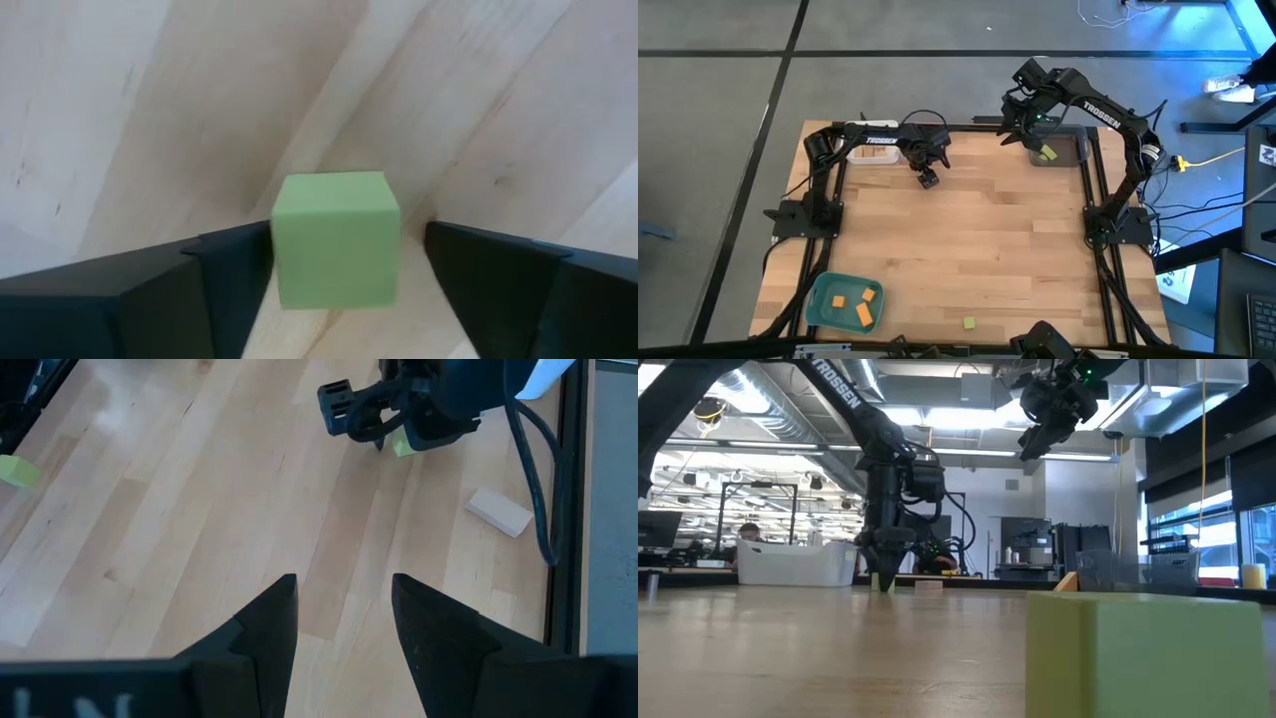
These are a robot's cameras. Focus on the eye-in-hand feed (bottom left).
lateral gap to the tan block at column 500, row 511: Right: 19 cm.
TCP to the tan block at column 500, row 511 along tool axis: 24 cm.
